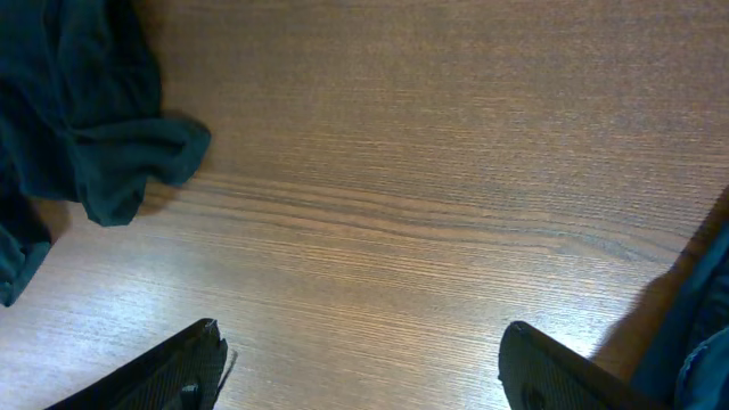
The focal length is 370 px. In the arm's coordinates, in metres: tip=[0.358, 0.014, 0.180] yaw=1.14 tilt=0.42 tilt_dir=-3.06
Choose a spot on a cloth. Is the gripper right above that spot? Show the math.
Cloth: at (681, 371)
Going straight down, the gripper lands at: (416, 234)
Gap right in the picture ≈ 0.161 m
Gap up in the picture ≈ -0.071 m
Picture right, in the arm's axes = (cos(yaw), sin(yaw)) = (cos(1.14), sin(1.14)) = (0.418, 0.909)
Picture up, in the arm's axes = (-sin(yaw), cos(yaw)) = (-0.909, 0.418)
Move = gap right * picture right + gap up * picture up = 0.161 * (0.418, 0.909) + (-0.071) * (-0.909, 0.418) = (0.132, 0.117) m
Goal = tip + move = (0.358, 0.014) + (0.132, 0.117) = (0.490, 0.131) m
Distance to move = sqrt(0.132^2 + 0.117^2) = 0.176 m
Lined up (within 0.02 m)? 0.176 >= 0.02, so no
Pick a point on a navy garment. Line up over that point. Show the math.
Navy garment: at (89, 141)
Going straight down, the gripper lands at: (416, 234)
Gap right in the picture ≈ -0.273 m
Gap up in the picture ≈ 0.072 m
Picture right, in the arm's axes = (cos(yaw), sin(yaw)) = (cos(1.14), sin(1.14)) = (0.418, 0.909)
Picture up, in the arm's axes = (-sin(yaw), cos(yaw)) = (-0.909, 0.418)
Move = gap right * picture right + gap up * picture up = -0.273 * (0.418, 0.909) + 0.072 * (-0.909, 0.418) = (-0.180, -0.218) m
Goal = tip + move = (0.358, 0.014) + (-0.180, -0.218) = (0.178, -0.204) m
Distance to move = sqrt((-0.180)^2 + (-0.218)^2) = 0.283 m
Lined up to begin with (within 0.02 m)? 0.283 >= 0.02, so no
